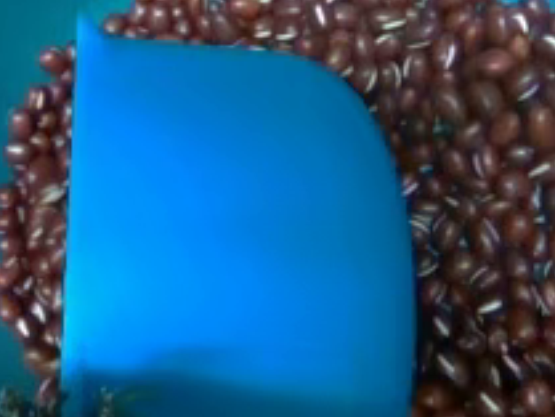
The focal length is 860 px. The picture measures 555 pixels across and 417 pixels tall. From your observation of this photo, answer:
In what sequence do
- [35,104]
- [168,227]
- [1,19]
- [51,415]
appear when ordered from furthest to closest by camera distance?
1. [35,104]
2. [1,19]
3. [168,227]
4. [51,415]

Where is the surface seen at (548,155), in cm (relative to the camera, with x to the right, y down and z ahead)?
(5.2, -1.1, 18.5)

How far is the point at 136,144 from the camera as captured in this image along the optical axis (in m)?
0.110

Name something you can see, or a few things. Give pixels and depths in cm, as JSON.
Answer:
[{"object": "small blue scoop", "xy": [227, 320], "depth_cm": 10.7}, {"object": "beans", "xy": [519, 213], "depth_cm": 18.9}]

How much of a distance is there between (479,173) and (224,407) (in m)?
0.097

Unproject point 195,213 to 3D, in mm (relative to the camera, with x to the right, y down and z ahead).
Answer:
(-11, 1, 109)

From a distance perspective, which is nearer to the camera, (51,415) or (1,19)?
(51,415)

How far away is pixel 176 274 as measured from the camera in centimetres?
10.6

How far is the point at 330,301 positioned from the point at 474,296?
82 mm

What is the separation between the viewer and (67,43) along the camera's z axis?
0.625ft

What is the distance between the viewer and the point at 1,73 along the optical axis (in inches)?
6.98

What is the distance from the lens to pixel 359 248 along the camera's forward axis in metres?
0.119

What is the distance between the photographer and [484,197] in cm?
18.9

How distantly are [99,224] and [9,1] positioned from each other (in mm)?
85

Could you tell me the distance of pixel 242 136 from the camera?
117mm

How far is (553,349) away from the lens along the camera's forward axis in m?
0.187

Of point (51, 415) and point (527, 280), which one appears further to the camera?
point (527, 280)

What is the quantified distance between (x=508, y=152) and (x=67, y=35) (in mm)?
97
